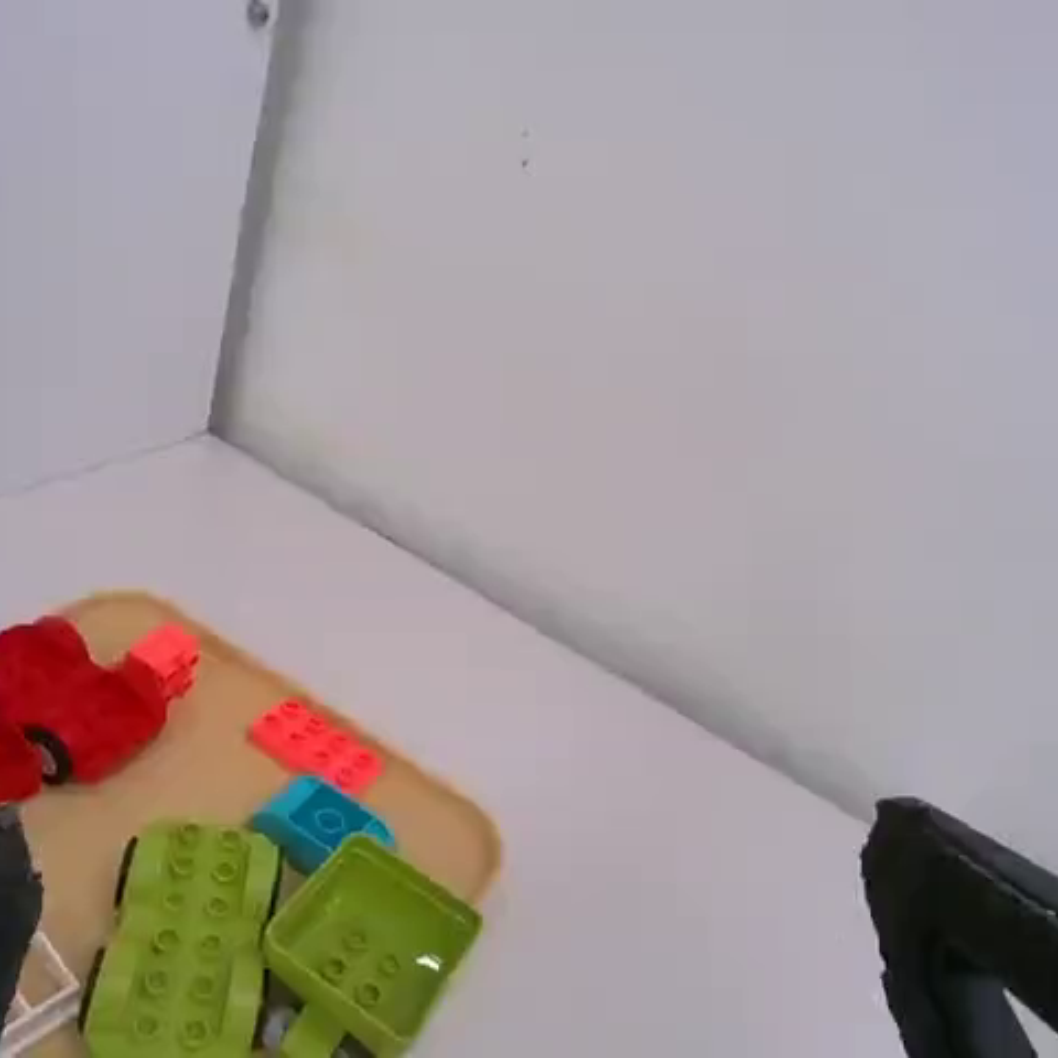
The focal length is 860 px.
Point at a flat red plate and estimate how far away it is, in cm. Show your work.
Location: (318, 748)
Opposite edges: (260, 716), (372, 783)
Span in the image = √((372 − 260)² + (783 − 716)²) = 131 px
True span ≈ 6.6 cm
Distance = focal length × true span ÷ span in the image = 860 × 6.6 ÷ 131 = 43.3 cm
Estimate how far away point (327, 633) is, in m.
0.534
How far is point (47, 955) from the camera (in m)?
0.309
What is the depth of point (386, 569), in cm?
61.4
